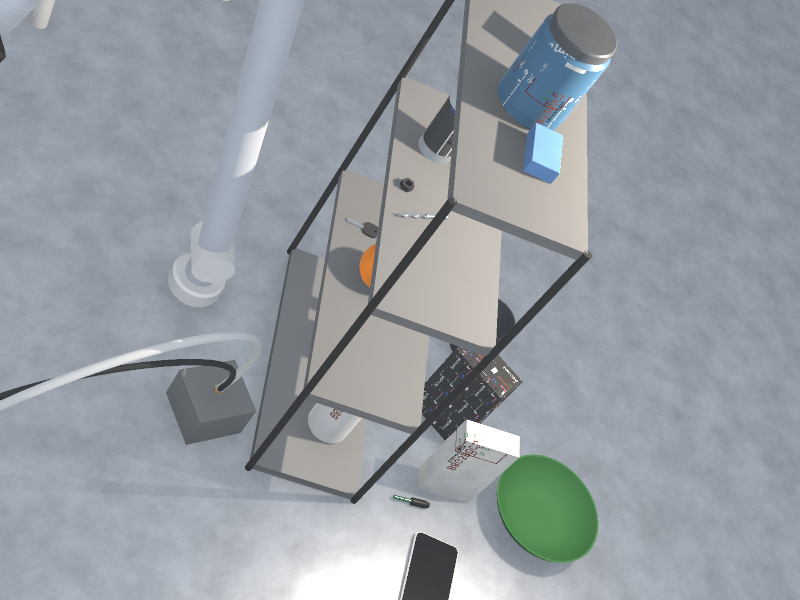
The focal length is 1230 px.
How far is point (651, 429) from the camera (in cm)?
217.4
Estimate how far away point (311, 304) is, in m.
1.98
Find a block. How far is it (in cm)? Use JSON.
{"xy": [543, 153], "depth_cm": 138.1}
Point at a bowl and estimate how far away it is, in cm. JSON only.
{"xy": [547, 509], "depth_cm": 196.9}
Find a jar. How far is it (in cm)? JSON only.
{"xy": [557, 66], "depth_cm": 135.0}
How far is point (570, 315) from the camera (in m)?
2.24
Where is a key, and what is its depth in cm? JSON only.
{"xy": [366, 228], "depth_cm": 181.7}
